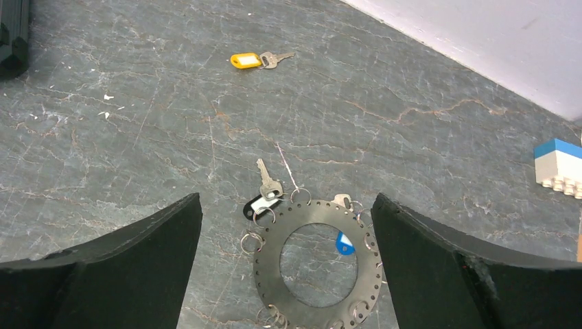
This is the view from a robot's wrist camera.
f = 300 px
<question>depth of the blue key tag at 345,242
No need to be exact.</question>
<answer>13 in</answer>
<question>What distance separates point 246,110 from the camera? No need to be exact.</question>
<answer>15 in</answer>
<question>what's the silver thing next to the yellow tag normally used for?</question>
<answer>It's a key, normally used to open and close a lock.</answer>
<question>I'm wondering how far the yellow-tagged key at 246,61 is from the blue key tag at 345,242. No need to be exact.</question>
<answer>10 in</answer>
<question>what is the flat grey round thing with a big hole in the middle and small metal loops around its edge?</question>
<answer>It looks like a flat grey ring with small metal keyrings around its edge.</answer>
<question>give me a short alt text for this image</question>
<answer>Robot gripper jaws over a grey, veined surface with tagged keys and a flat grey ring on it.</answer>
